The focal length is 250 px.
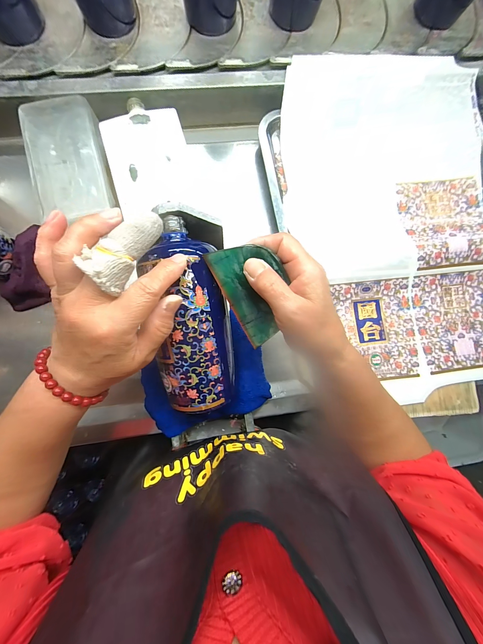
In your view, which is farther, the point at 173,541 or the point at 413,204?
the point at 413,204

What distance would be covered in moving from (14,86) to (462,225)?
2.170ft

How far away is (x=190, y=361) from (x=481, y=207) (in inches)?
19.81

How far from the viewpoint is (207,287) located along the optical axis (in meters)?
0.224

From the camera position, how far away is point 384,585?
152 mm

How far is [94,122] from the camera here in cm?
33.1

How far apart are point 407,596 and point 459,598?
0.030m

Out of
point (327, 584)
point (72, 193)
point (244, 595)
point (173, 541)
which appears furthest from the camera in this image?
point (72, 193)

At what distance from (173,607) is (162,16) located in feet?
2.181

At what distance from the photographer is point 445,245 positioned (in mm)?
357

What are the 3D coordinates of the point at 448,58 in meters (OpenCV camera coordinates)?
(0.317, -0.404, 0.379)

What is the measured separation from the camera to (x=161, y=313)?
192 millimetres

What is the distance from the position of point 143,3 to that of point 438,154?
0.497 meters

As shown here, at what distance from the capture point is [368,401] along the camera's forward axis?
0.237 m

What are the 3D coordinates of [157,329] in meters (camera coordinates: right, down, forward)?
(-0.066, 0.006, 0.194)

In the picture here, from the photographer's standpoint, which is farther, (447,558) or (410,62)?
(410,62)

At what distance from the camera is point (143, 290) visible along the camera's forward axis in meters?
0.178

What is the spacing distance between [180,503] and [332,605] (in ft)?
0.440

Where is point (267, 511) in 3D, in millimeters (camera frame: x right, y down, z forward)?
(16, 115, 151)

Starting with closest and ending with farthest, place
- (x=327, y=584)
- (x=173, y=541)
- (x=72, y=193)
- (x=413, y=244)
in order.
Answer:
(x=327, y=584)
(x=173, y=541)
(x=72, y=193)
(x=413, y=244)

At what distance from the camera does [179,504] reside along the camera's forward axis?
0.692 ft

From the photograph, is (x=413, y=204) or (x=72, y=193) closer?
(x=72, y=193)

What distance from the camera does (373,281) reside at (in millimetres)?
356
